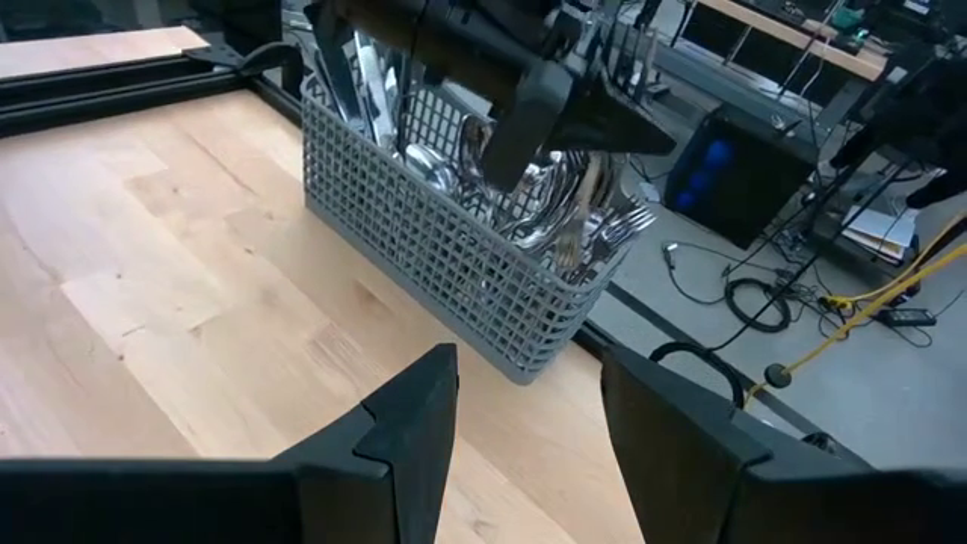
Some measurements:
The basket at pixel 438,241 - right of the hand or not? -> no
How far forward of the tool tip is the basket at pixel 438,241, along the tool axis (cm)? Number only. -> 29.7
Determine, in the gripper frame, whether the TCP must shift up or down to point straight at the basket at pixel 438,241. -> down
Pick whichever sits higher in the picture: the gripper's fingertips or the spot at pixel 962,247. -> the spot at pixel 962,247
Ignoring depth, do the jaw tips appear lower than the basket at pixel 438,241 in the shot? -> yes
